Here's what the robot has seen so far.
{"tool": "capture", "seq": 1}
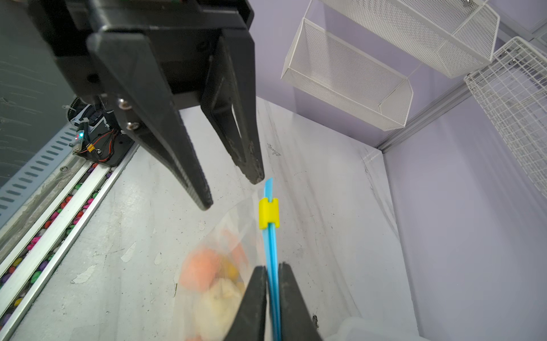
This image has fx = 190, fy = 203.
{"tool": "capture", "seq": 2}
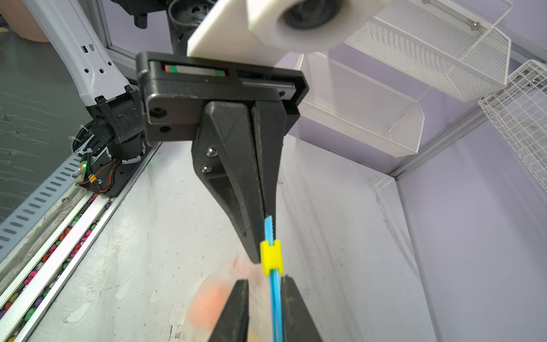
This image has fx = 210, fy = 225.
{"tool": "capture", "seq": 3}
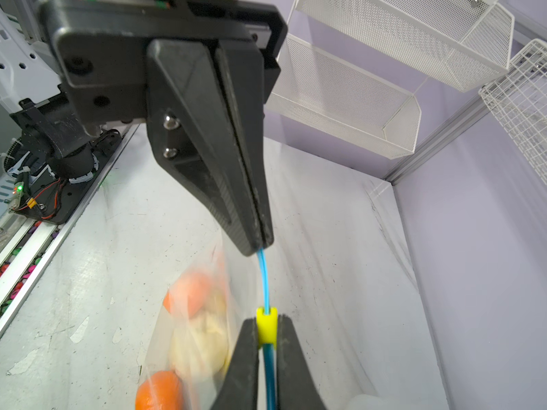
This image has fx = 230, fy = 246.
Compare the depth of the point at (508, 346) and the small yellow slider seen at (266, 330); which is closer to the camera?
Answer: small yellow slider seen at (266, 330)
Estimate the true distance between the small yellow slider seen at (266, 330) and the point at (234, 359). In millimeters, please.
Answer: 20
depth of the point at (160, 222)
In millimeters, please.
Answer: 413
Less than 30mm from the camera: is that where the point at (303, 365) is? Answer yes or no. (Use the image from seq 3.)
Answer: no
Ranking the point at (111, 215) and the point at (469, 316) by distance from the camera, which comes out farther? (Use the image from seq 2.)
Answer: point at (469, 316)
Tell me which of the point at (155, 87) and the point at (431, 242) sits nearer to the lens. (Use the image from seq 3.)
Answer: point at (155, 87)
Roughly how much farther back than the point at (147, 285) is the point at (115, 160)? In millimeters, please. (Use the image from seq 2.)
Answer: 75
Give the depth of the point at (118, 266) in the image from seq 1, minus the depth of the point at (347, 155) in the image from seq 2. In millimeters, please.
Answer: -423
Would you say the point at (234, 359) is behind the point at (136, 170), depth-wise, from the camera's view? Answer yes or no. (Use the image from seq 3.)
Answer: no
